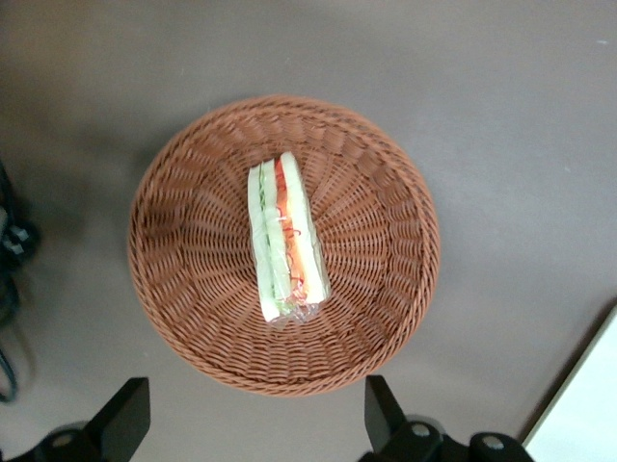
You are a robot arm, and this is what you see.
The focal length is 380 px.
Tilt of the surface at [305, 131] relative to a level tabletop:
58 degrees
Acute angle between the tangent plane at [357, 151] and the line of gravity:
28 degrees
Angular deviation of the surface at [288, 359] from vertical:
33 degrees
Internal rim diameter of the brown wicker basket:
274 mm
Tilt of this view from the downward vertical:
12 degrees
